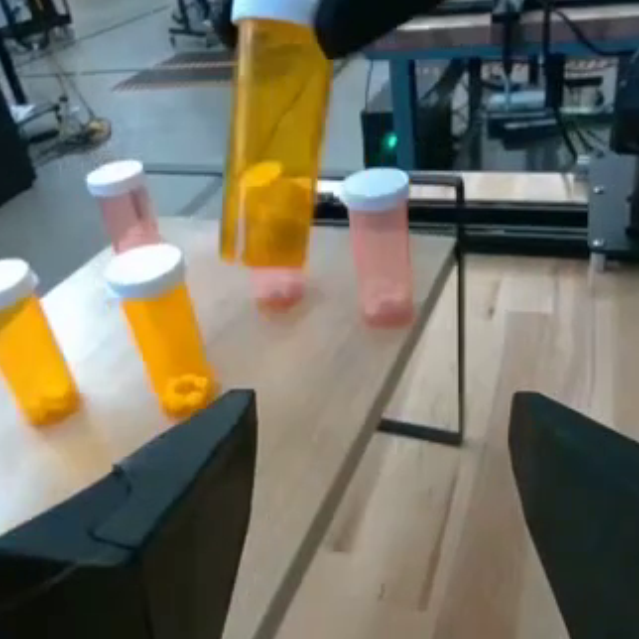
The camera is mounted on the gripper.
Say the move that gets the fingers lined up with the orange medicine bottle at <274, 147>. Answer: 0.026 m left / 0.039 m up
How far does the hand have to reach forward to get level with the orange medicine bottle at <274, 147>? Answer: 0.065 m
